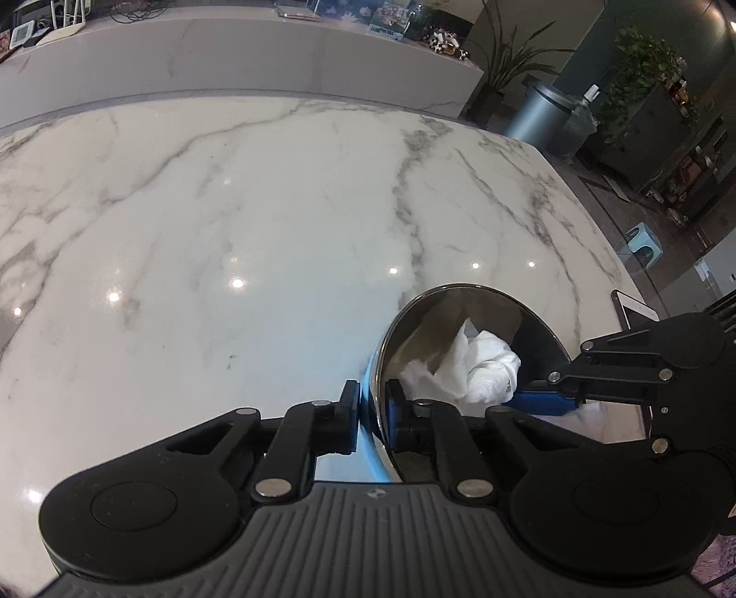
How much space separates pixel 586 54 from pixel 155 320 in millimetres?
2483

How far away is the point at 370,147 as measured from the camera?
34.5cm

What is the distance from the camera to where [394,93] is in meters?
1.28

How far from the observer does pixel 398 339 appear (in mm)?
167

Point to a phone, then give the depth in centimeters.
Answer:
(633,308), 37.7 centimeters

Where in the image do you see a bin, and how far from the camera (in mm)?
(538, 112), 1403 mm

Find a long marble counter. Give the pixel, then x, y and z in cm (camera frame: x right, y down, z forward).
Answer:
(229, 60), at (-51.9, -88.0, 91.6)

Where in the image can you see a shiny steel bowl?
(416, 322)

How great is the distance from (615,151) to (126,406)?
9.699 feet

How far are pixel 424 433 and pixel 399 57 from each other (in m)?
1.46

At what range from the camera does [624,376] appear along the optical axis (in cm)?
12.9

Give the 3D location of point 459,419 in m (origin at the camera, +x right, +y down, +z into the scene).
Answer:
(0.025, 0.034, 0.096)

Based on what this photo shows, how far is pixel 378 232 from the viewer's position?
27.8 cm

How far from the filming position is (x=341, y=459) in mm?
176

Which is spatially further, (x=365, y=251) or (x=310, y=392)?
(x=365, y=251)

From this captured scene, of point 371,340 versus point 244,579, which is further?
point 371,340

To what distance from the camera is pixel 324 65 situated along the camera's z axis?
1.07 meters

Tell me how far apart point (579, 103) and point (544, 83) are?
0.39m

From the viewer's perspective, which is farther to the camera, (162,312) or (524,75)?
(524,75)

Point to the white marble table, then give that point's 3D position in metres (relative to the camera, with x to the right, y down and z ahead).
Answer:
(229, 221), at (-0.107, -0.063, 0.232)

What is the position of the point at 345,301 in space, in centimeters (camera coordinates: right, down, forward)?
(-2.0, -0.3, 23.1)

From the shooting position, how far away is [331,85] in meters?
1.16
